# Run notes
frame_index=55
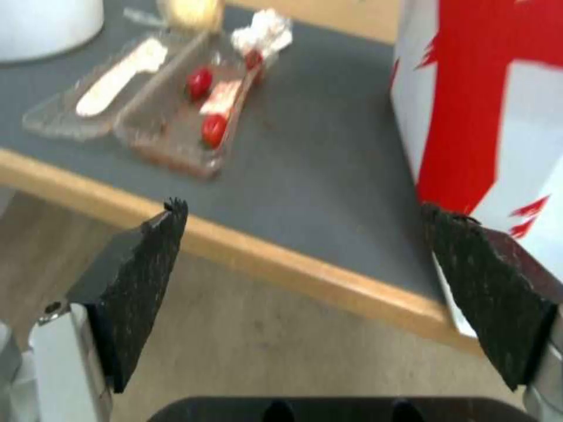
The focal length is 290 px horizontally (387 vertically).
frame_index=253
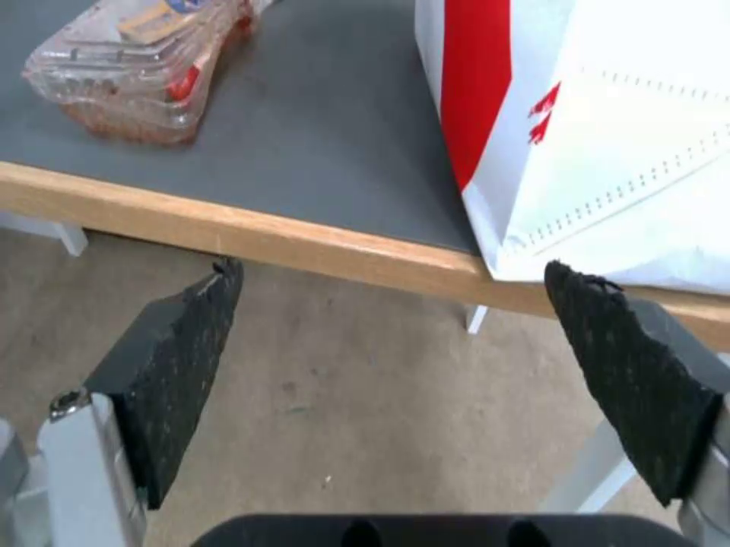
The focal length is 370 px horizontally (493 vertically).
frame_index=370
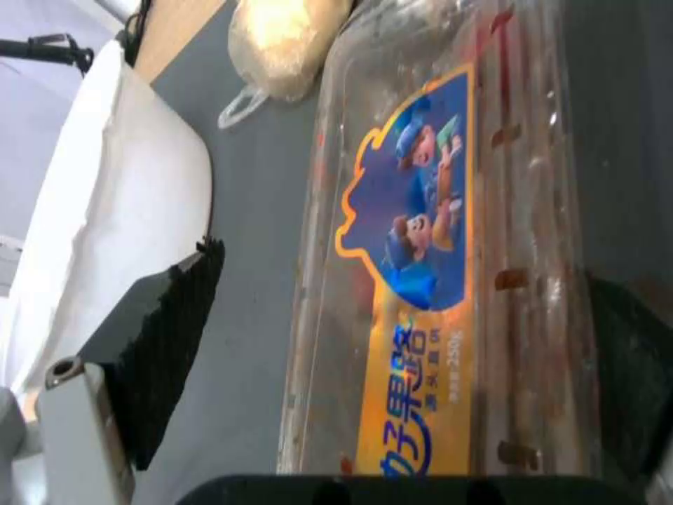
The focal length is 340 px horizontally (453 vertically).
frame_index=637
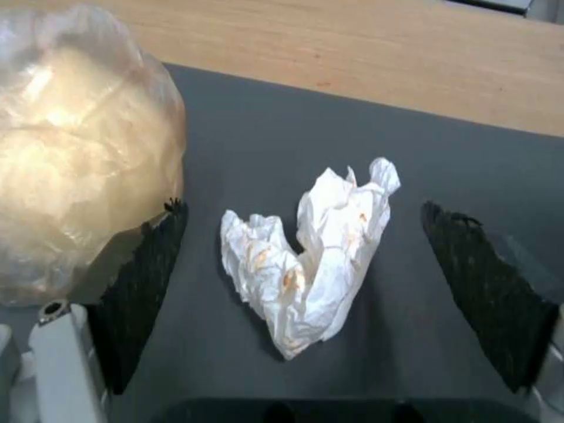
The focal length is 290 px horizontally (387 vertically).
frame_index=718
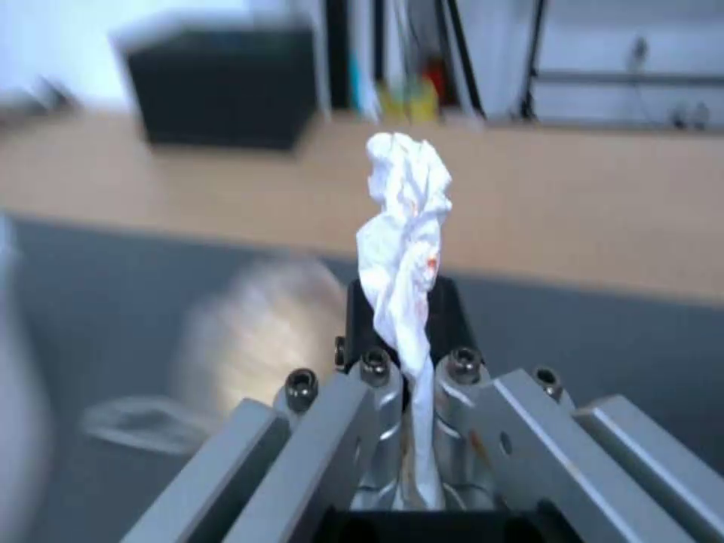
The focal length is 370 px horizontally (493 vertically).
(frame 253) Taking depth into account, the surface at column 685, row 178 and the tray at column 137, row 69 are 33.9 cm apart.
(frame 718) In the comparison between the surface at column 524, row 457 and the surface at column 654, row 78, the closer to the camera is the surface at column 524, row 457.
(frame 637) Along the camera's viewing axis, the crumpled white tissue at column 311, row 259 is 10.1 cm out.
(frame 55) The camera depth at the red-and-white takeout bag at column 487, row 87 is 15.6 cm.
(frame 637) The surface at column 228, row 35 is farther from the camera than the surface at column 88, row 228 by 14.6 cm.
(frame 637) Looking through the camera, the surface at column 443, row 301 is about 12.6 cm away.
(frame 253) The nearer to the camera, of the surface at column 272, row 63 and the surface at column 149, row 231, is the surface at column 149, row 231.
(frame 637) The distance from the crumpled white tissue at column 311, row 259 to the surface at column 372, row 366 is 3.9 cm.
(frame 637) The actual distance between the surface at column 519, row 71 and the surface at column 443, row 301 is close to 27.3 cm.
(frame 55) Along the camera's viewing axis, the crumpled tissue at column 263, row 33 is 38.9 cm out.
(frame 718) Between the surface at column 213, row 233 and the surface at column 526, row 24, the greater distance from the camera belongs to the surface at column 526, row 24.
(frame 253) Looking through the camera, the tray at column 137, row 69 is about 26.1 cm away.
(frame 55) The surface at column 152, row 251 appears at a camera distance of 9.6 cm.
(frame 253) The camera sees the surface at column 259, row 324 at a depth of 108.4 cm.
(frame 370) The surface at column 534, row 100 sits 10.3 cm from the camera.
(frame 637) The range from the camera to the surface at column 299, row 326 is 9.0 cm.
